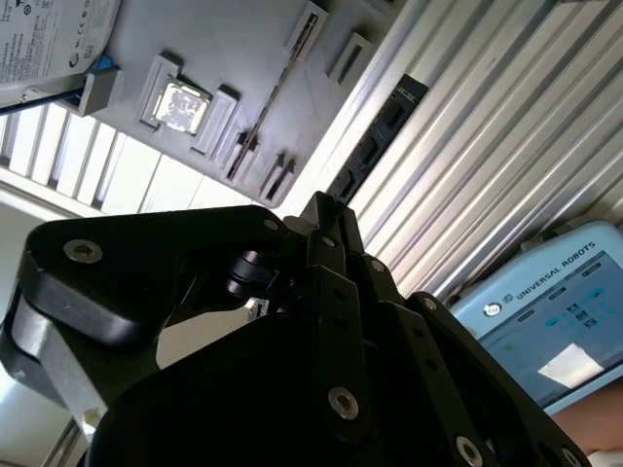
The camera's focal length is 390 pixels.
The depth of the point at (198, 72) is 29 centimetres.
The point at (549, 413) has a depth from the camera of 46 centimetres.
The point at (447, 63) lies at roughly 29 centimetres from the camera.
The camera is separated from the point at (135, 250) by 8 centimetres.
